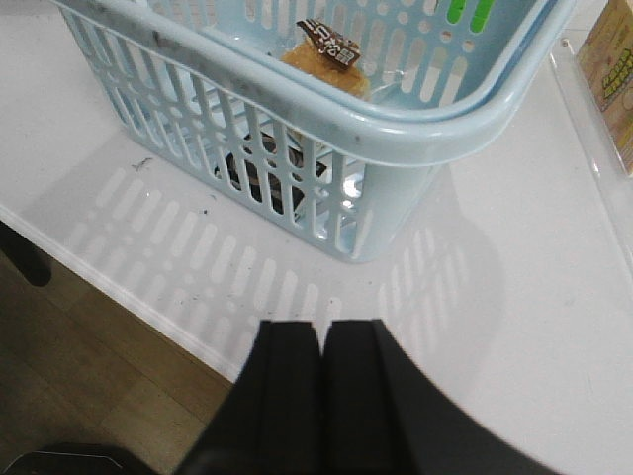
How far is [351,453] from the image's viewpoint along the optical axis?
0.074 meters

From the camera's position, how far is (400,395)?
82 millimetres

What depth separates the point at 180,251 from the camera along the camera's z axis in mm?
376

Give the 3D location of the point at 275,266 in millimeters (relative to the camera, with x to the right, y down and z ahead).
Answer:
(-29, 31, 373)

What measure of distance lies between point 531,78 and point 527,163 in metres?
0.231

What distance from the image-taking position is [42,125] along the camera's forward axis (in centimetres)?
43.5

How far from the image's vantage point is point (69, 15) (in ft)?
0.967

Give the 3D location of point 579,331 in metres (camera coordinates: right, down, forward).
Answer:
(0.194, 0.077, 0.359)

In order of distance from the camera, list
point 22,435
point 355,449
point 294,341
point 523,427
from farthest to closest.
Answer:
point 22,435 > point 523,427 > point 294,341 > point 355,449

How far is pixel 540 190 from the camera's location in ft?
1.396

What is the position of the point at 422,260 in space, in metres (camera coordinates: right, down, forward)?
(0.086, 0.027, 0.383)

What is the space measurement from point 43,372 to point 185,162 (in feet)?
3.179

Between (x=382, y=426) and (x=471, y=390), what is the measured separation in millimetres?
283

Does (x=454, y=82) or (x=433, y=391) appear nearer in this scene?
(x=433, y=391)

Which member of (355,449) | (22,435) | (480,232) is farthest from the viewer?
(22,435)

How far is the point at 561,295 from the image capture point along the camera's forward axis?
1.226ft

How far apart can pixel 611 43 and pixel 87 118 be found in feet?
1.587

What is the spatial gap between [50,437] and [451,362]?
1028 mm

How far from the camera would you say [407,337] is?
0.350m

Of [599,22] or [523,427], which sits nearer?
[523,427]

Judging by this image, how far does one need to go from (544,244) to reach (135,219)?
32.9cm

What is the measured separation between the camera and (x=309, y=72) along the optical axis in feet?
1.351

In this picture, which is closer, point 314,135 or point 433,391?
point 433,391
